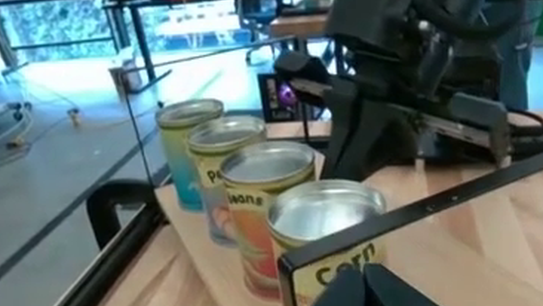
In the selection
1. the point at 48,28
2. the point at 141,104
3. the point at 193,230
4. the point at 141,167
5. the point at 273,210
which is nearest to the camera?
the point at 273,210

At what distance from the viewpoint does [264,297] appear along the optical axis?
357mm

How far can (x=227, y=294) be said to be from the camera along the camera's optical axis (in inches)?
14.43

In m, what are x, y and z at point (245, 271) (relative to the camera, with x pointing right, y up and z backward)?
(-0.020, -0.091, -0.366)

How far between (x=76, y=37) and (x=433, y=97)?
14.781 feet

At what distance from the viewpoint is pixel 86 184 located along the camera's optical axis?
274.0cm

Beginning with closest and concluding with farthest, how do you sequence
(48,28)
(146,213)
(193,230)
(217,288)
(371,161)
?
(371,161)
(217,288)
(193,230)
(146,213)
(48,28)

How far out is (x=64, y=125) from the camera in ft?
12.38

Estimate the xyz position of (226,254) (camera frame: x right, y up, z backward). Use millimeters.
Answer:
(-39, -89, -417)

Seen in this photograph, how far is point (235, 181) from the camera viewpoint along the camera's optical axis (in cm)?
32.0

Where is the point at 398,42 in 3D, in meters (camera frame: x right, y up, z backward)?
(0.081, 0.069, -0.306)

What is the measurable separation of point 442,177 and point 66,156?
3.00 m

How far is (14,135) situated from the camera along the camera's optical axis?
359.4cm

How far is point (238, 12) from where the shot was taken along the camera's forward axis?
3.68m

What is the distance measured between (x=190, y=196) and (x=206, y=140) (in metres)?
0.11

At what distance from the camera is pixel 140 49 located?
4.16 meters

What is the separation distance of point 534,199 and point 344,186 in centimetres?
32.7

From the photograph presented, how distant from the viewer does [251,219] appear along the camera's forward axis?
327 mm

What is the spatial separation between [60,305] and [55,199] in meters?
2.38

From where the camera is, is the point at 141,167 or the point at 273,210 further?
the point at 141,167

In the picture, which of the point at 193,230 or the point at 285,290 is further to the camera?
the point at 193,230

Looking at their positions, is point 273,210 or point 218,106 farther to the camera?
point 218,106

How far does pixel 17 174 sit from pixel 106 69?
165.1cm
